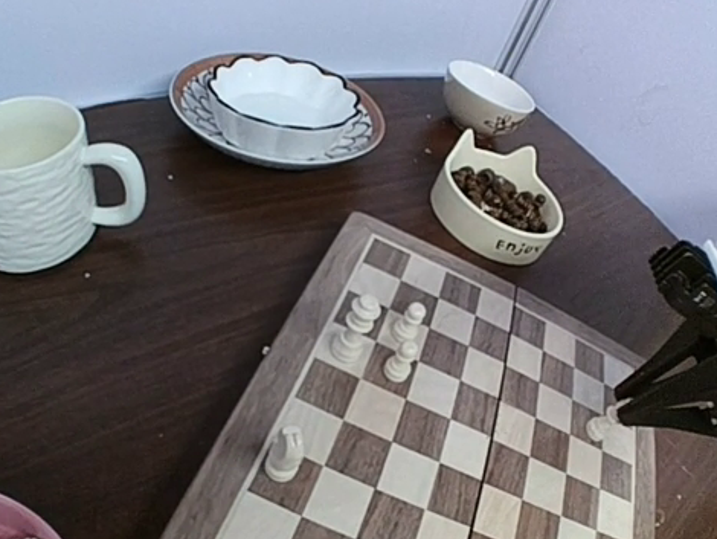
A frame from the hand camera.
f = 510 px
### Who is nearer to the camera, pixel (95, 510) or pixel (194, 274)?
pixel (95, 510)

### Does pixel (252, 156) or pixel (2, 355) sit farther from the camera?
pixel (252, 156)

### From this vantage point, how far off is pixel (597, 438) in cm?
31.7

### How far apart, point to point, are pixel (597, 438) and pixel (2, 355) in cm?
39.4

### Roughly how far is pixel (194, 274) from pixel (252, 156) in the actual scene in cm?
11.0

### Along the viewing direction, how far away is pixel (423, 138) in cm?
57.4

### I want to know how far pixel (267, 219) is from the camera. Report lengths in cm.
40.3

